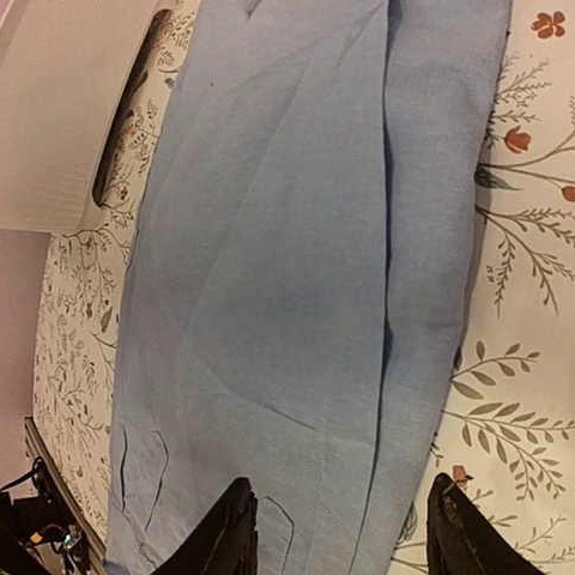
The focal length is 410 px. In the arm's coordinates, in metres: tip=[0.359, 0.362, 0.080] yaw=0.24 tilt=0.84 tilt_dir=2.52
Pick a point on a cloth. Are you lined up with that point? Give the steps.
Cloth: pixel (273, 376)
Spot straight below the gripper: (445, 439)
Error right in the picture ~ -0.080 m
Error up in the picture ~ 0.026 m
Picture right, in the arm's axes = (cos(yaw), sin(yaw)) = (cos(0.24), sin(0.24)) = (0.971, 0.238)
Picture up, in the arm's axes = (-sin(yaw), cos(yaw)) = (-0.238, 0.971)
Move = error right * picture right + error up * picture up = -0.080 * (0.971, 0.238) + 0.026 * (-0.238, 0.971) = (-0.084, 0.006) m
Target = tip + move = (0.359, 0.362) + (-0.084, 0.006) = (0.275, 0.368) m
Distance to move = sqrt((-0.084)**2 + 0.006**2) = 0.084 m
Lined up (within 0.02 m)? 0.084 >= 0.02, so no
